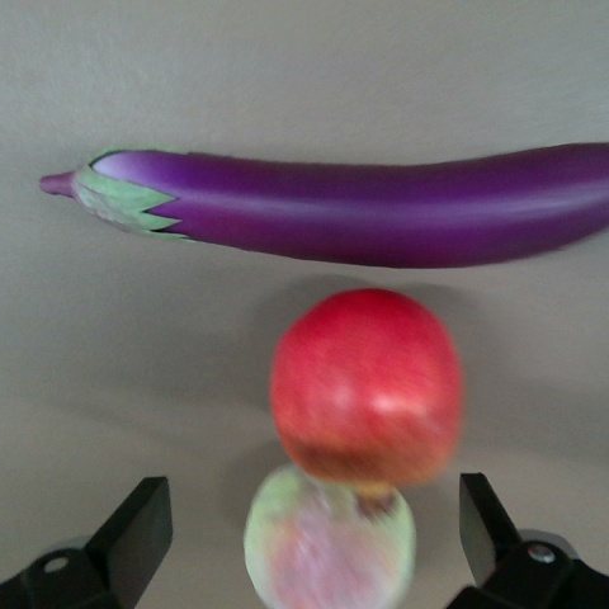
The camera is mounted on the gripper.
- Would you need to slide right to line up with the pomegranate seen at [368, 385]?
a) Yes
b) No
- a)
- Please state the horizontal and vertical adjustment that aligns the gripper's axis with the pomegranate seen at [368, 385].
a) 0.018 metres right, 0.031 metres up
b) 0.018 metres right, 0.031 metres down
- a)
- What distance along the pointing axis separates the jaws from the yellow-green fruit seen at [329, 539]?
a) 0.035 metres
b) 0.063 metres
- a)
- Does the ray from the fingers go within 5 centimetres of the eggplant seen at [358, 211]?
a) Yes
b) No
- b)
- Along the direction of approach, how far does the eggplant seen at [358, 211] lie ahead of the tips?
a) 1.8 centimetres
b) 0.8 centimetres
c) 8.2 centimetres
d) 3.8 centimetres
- d)
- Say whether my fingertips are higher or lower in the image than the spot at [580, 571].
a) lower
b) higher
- b)
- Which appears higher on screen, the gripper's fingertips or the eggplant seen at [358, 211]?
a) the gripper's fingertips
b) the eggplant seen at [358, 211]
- b)
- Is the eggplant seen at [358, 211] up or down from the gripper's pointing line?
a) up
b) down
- a)
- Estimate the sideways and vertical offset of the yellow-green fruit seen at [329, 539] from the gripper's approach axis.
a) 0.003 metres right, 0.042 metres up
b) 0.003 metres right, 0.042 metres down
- b)
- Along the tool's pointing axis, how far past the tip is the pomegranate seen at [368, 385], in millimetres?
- 11 millimetres
